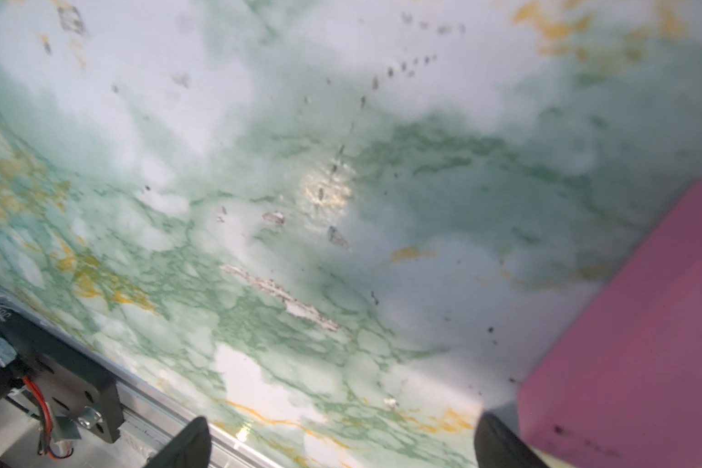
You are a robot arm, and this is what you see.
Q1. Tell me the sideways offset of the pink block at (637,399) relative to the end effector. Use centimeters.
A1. right by 6.0 centimeters

